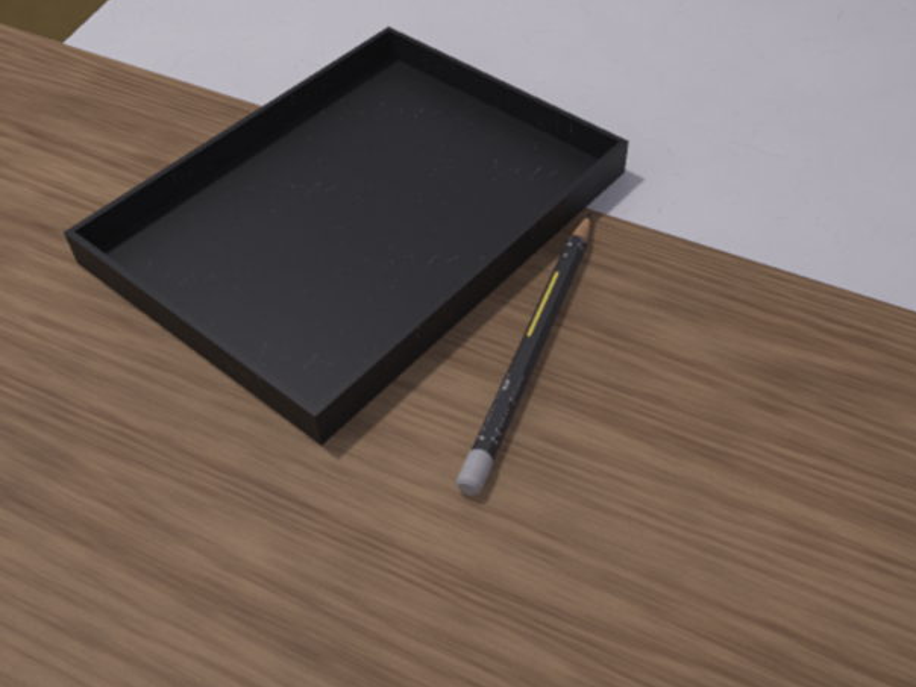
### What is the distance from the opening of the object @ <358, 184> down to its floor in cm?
1.2 cm

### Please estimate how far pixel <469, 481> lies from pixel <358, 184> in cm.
13.7 cm

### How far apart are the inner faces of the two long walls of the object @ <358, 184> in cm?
11.5 cm

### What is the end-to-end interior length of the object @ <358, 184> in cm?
15.4 cm

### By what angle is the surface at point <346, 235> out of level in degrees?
0 deg

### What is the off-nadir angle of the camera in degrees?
40 deg

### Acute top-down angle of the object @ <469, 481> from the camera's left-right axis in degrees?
68 deg

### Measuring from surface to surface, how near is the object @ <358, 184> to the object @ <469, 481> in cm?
0.5 cm

